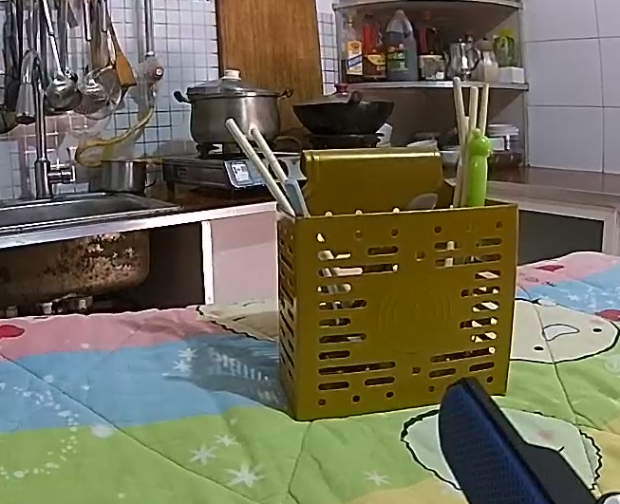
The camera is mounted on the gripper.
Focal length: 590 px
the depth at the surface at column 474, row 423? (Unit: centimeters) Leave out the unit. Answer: 10.0
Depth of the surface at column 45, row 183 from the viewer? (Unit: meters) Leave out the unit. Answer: 1.472
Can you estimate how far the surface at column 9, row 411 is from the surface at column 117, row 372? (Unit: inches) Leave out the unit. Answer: 3.5
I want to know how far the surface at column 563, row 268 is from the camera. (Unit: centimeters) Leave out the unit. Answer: 64.6
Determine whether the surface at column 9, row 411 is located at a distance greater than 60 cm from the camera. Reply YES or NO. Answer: NO
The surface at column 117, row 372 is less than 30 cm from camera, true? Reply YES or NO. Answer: NO
